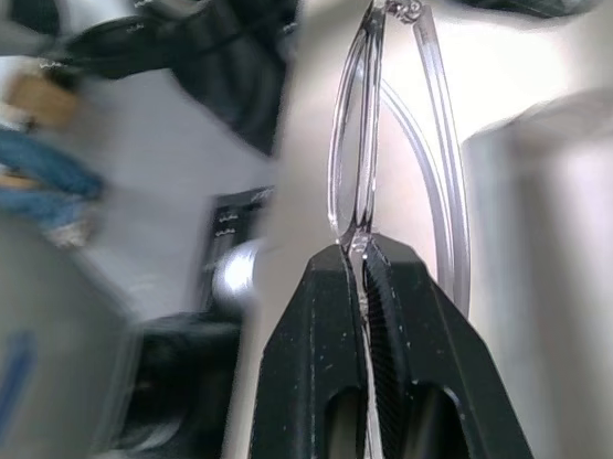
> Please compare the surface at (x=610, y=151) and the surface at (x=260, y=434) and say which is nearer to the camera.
the surface at (x=260, y=434)
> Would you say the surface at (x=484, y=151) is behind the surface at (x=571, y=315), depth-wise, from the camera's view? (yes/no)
yes
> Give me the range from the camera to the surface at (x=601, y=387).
13.3 centimetres
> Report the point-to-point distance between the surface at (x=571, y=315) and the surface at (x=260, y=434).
13.0 centimetres
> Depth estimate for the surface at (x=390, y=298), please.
6.9 centimetres
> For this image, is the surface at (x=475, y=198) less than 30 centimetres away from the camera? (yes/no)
yes
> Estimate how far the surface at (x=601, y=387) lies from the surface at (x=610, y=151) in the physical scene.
8.3 centimetres
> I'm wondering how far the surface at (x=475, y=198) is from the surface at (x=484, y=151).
2.1 centimetres
